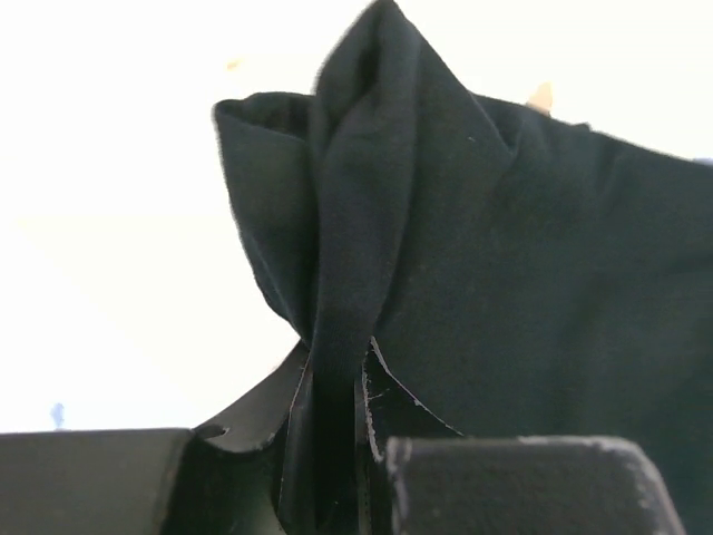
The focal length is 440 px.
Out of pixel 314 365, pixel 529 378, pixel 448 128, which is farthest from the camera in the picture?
pixel 529 378

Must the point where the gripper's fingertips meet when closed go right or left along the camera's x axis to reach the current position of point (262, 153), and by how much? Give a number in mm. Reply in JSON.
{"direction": "left", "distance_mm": 22}

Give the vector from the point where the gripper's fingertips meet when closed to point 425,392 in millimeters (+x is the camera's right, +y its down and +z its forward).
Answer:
(32, 24, 23)

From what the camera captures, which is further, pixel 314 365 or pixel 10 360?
pixel 10 360

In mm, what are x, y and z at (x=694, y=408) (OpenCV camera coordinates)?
(150, 62, 194)

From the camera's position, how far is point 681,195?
198 millimetres

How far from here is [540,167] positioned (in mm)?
178

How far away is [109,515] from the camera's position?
0.030m

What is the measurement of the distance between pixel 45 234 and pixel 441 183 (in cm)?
18.3

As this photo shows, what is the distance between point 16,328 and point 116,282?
5.3 centimetres

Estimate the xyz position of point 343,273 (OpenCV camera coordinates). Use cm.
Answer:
(-0.6, 0.1, 13.0)

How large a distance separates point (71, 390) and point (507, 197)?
223 millimetres

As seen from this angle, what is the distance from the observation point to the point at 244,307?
0.210 m

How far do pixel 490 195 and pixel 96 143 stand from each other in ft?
0.584

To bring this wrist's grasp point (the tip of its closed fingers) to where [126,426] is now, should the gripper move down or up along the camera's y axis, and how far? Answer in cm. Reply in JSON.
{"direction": "down", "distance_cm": 5.3}

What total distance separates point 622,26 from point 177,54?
0.688ft

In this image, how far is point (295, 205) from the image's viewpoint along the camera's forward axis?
0.429 feet

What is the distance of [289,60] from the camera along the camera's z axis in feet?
0.652

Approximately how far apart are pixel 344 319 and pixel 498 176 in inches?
3.57

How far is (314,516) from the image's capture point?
110mm

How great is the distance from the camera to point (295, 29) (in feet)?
0.648

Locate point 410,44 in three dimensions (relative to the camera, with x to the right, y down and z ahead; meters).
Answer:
(0.016, -0.077, 0.146)

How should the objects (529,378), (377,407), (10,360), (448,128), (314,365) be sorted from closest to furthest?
(377,407) < (314,365) < (448,128) < (529,378) < (10,360)

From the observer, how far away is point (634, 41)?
207 millimetres

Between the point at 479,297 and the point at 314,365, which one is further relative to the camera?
the point at 479,297

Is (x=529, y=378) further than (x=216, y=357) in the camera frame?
No

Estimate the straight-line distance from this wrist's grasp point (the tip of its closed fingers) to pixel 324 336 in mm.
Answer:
27
